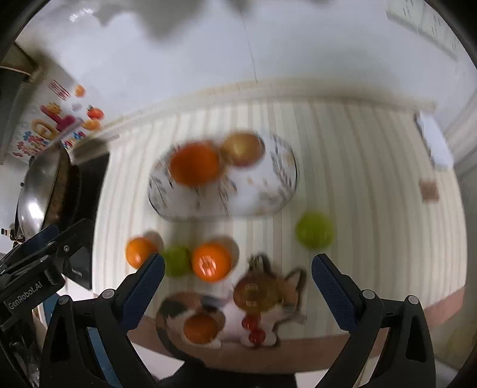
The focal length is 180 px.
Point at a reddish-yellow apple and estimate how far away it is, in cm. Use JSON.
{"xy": [243, 149], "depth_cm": 27.5}
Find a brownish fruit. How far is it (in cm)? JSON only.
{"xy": [256, 294], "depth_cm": 22.5}
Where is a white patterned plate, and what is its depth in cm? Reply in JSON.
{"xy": [262, 197], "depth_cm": 30.2}
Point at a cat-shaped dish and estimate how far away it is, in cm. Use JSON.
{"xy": [268, 325], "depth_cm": 25.0}
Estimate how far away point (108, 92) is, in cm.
30.5
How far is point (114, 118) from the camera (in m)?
0.402
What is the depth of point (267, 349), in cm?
23.5
